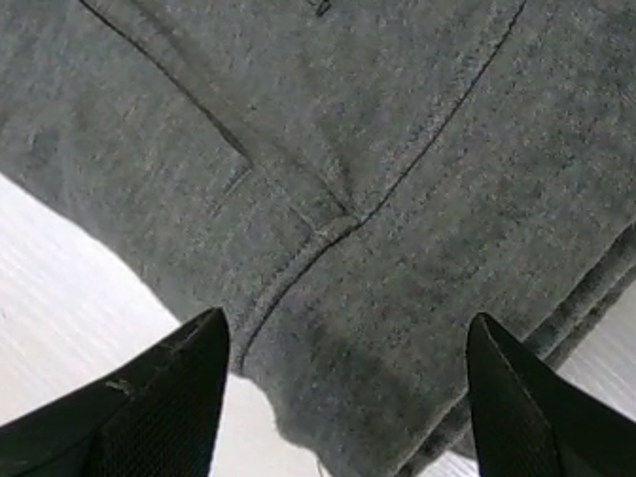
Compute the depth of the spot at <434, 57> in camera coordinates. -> 17 centimeters.
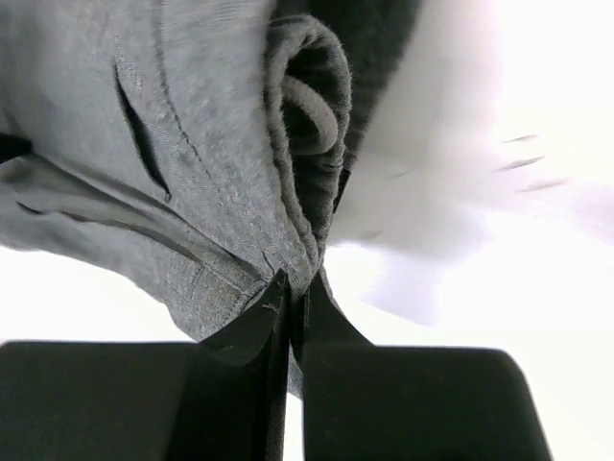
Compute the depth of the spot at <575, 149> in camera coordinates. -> 16 centimeters.
